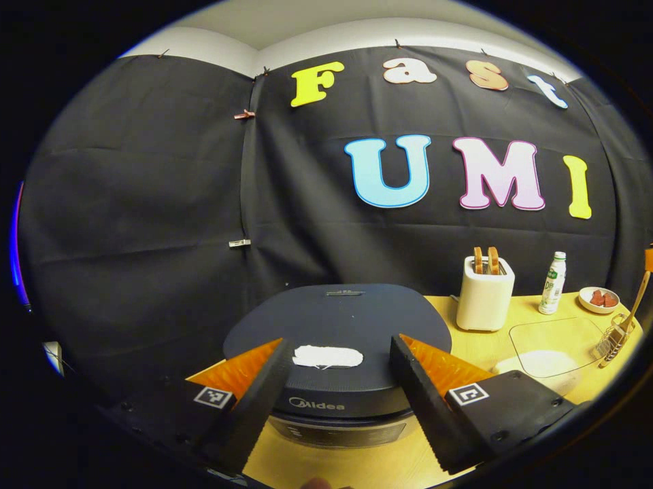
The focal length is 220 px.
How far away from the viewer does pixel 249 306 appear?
968 mm

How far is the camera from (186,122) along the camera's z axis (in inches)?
24.89

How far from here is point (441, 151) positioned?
64.8cm

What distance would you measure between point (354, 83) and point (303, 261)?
0.964m

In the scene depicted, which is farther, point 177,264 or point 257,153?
point 257,153

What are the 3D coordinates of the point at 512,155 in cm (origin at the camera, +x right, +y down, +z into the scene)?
(67.9, -38.2, 51.5)

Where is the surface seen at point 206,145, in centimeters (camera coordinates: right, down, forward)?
(-52.9, -49.2, 75.0)

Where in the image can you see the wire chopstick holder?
[611,336]

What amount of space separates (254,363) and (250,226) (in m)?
0.936

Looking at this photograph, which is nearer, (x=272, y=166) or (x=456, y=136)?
(x=456, y=136)

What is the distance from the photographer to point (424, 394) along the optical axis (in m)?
0.070

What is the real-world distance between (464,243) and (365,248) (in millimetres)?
377

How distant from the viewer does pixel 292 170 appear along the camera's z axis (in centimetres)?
87.9

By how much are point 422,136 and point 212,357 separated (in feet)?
4.360

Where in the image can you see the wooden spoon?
(634, 305)

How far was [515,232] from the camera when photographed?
56.6cm

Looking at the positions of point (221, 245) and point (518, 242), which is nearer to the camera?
point (518, 242)

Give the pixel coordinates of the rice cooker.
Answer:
(339, 319)

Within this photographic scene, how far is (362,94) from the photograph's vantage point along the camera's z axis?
0.718m

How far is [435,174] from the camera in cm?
67.3
